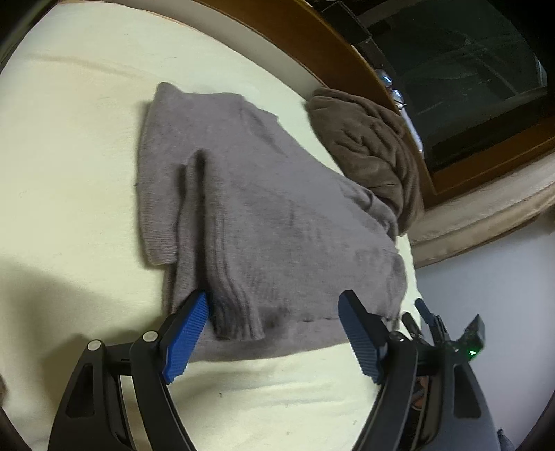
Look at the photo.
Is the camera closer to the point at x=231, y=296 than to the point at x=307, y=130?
yes

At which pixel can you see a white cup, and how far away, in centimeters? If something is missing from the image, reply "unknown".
unknown

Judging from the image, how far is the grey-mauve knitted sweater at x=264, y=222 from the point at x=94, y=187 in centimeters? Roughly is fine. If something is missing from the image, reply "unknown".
Somewhere around 12 cm.

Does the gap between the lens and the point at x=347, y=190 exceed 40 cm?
no

